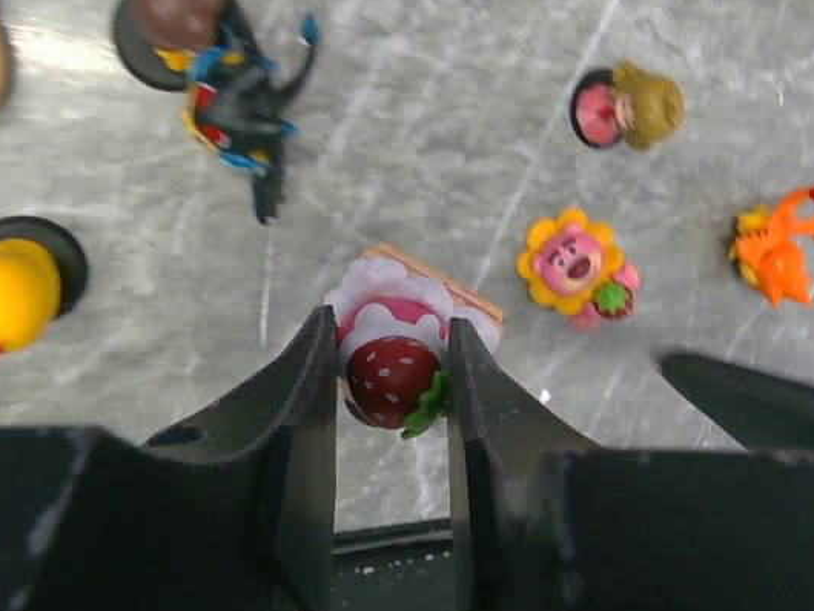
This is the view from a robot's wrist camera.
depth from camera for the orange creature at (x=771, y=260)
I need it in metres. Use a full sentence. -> The orange creature at (x=771, y=260) is at a depth of 0.387 metres.
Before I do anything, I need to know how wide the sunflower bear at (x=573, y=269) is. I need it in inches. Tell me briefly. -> The sunflower bear at (x=573, y=269) has a width of 2.2 inches.
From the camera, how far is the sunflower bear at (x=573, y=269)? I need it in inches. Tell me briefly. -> The sunflower bear at (x=573, y=269) sits 12.8 inches from the camera.
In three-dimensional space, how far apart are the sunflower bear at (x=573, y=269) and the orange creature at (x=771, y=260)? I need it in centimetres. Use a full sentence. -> In the real scene, the sunflower bear at (x=573, y=269) and the orange creature at (x=771, y=260) are separated by 15.7 centimetres, point to point.
